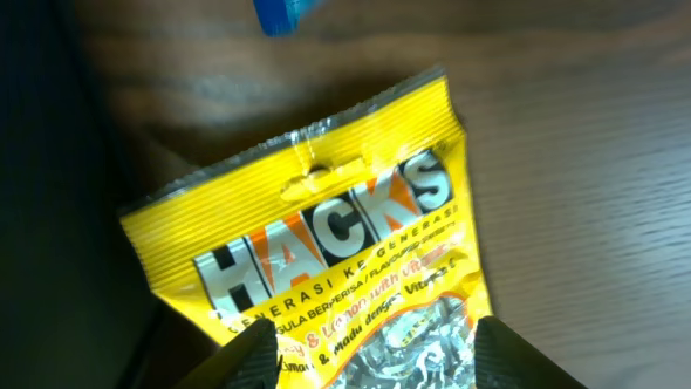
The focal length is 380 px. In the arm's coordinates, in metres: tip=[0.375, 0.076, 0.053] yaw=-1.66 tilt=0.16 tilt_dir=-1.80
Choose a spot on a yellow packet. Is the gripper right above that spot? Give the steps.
Yellow packet: pixel (313, 236)
Where the gripper would land: (354, 263)
Offset right in the image ≈ -0.013 m
Offset up in the image ≈ 0.012 m
Image right, in the arm's axes = (cos(yaw), sin(yaw)) = (cos(-1.66), sin(-1.66)) = (-0.089, -0.996)
Image up, in the arm's axes = (-sin(yaw), cos(yaw)) = (0.996, -0.089)
Move = offset right × image right + offset up × image up = -0.013 × (-0.089, -0.996) + 0.012 × (0.996, -0.089) = (0.013, 0.012) m
Goal = tip + move = (0.375, 0.076) + (0.013, 0.012) = (0.388, 0.088) m
Distance to move = √(0.013² + 0.012²) = 0.018 m
Lined up (within 0.02 m)? 0.018 < 0.02, so yes
